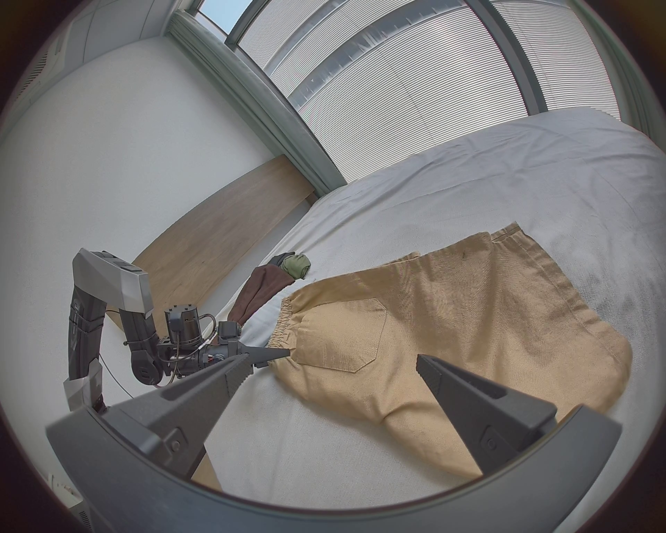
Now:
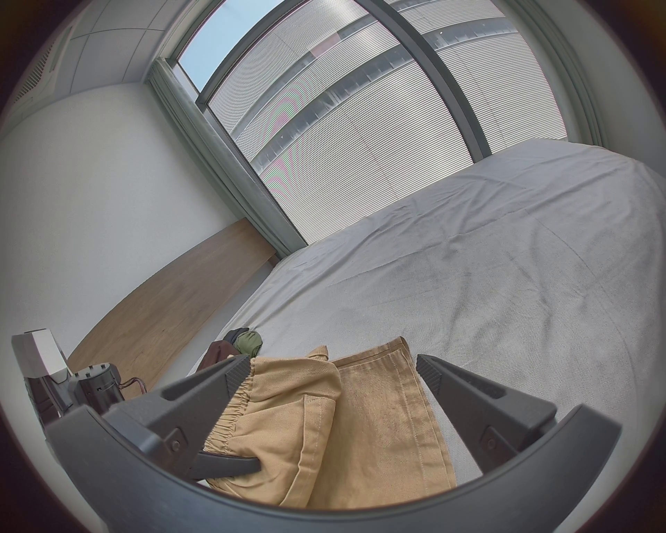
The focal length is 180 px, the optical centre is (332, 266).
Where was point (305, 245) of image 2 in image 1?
[345, 183]
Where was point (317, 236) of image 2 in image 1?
[358, 175]
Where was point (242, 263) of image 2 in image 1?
[281, 199]
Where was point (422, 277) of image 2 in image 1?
[490, 198]
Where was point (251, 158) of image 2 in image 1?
[287, 94]
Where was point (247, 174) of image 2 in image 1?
[286, 108]
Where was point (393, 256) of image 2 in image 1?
[455, 182]
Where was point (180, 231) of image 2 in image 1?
[217, 168]
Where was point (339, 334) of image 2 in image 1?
[403, 246]
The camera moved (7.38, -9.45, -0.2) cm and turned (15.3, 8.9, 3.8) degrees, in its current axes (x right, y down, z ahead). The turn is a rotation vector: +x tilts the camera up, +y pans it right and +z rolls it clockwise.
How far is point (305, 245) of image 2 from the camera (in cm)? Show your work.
Match in image 1: (345, 183)
Lens distortion: small
With the camera's turn undone = (345, 183) rotated by (-15.3, -8.9, -3.8) degrees = (313, 236)
Parallax in y = 236 - 245 = -9 px, too small to triangulate
Depth by eye ≈ 139.0 cm
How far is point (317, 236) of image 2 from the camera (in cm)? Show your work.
Match in image 1: (358, 175)
Lens distortion: too large to triangulate
Depth by eye ≈ 137.5 cm
